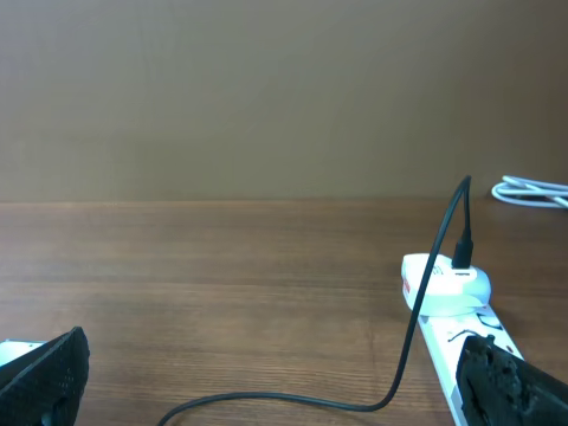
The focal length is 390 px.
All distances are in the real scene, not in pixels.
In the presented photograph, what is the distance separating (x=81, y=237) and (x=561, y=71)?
2.353ft

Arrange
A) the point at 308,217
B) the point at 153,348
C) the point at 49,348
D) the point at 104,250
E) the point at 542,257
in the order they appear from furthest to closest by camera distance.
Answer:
the point at 308,217 → the point at 104,250 → the point at 542,257 → the point at 153,348 → the point at 49,348

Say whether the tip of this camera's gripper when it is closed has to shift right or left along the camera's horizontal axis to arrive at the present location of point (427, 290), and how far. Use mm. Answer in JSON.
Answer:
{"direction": "right", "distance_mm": 126}

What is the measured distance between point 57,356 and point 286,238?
44.4 cm

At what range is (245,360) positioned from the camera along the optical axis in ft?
1.09

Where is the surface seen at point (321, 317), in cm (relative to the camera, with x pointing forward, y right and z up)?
(38.0, 3.6, -10.3)

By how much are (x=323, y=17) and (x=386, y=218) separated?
11.57 inches

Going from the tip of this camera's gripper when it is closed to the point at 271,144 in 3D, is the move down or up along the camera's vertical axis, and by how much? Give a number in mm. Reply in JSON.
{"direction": "up", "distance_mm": 141}

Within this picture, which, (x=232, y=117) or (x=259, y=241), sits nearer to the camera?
(x=259, y=241)

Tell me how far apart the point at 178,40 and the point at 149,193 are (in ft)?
0.82

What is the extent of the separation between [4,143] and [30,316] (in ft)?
1.22

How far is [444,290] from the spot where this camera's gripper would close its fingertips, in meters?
0.27

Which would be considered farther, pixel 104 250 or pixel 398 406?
pixel 104 250

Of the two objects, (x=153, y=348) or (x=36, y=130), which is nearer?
(x=153, y=348)

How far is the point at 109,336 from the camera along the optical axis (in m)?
0.36

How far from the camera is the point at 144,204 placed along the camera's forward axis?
636mm

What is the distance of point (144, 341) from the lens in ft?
1.16

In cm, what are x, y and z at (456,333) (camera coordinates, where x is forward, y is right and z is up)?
(32.2, 14.3, -10.0)

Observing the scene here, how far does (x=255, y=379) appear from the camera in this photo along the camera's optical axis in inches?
12.34

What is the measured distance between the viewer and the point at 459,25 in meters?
0.52

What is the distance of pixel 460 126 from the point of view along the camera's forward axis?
1.901 ft

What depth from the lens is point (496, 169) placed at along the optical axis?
60.9cm

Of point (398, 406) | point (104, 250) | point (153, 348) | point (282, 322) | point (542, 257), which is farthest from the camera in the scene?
point (104, 250)

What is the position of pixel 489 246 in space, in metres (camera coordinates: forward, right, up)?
(0.489, 0.259, -0.043)

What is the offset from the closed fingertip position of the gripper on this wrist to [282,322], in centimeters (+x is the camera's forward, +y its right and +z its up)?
(27.9, 0.1, -7.2)

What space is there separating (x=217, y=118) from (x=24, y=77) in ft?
0.98

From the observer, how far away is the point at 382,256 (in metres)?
0.48
